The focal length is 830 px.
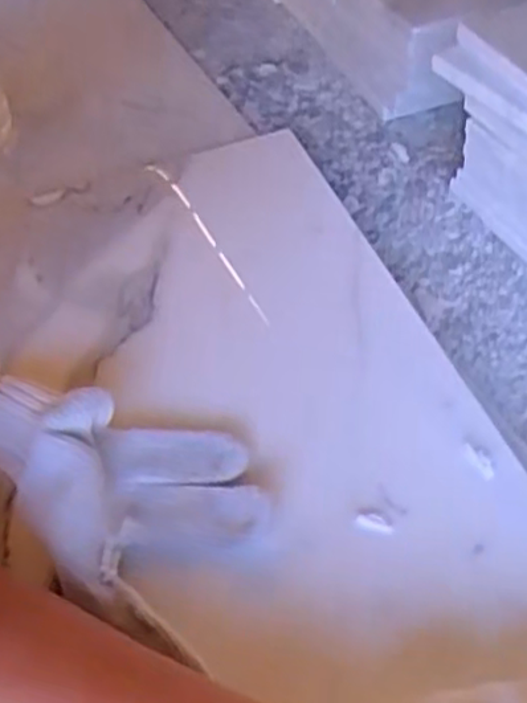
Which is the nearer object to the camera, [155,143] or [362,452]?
[362,452]

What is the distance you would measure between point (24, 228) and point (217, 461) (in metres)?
0.230

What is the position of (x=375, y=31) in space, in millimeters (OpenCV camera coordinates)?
(80, -230, 598)

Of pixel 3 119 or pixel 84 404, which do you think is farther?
pixel 3 119

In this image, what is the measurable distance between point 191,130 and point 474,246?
0.228 meters

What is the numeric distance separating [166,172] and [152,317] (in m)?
0.152

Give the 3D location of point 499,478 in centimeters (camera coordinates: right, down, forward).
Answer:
(10.5, 5.6, 37.5)

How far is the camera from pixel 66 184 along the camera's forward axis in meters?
0.554

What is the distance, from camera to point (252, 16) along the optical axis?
0.774 metres

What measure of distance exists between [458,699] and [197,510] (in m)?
0.131

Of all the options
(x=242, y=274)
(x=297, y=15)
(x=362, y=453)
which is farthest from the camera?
(x=297, y=15)

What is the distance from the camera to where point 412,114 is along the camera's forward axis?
0.602 m

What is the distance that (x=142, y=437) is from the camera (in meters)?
0.383

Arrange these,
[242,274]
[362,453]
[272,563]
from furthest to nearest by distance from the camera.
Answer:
1. [242,274]
2. [362,453]
3. [272,563]

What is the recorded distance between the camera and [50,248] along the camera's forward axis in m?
0.509

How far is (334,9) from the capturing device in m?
0.644

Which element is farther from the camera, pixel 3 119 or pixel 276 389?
pixel 3 119

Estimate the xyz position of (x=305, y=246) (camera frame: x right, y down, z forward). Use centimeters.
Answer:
(2.5, -6.4, 50.4)

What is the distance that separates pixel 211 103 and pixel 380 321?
27.9 centimetres

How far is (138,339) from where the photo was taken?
0.451m

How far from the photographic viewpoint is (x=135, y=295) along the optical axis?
0.466m

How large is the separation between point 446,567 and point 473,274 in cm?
20.2

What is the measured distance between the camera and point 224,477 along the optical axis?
374mm
